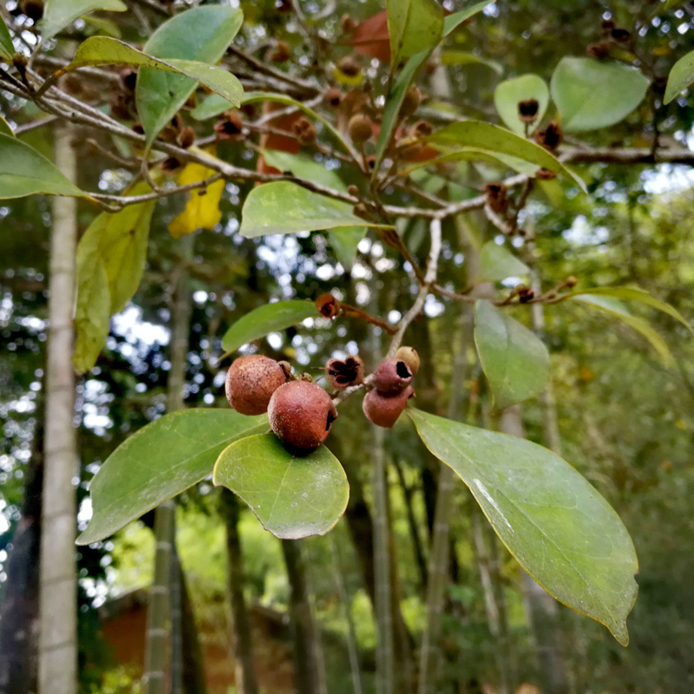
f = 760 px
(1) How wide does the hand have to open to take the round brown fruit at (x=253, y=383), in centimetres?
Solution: 1.8 centimetres
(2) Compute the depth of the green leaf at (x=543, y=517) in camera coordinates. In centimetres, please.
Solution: 21.5 centimetres
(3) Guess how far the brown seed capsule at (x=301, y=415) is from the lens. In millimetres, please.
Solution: 205 millimetres
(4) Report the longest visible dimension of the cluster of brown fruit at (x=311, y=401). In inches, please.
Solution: 2.1 inches
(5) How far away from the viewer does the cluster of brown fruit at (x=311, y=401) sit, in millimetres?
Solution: 206 millimetres
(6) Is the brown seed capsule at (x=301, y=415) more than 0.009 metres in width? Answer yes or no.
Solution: yes
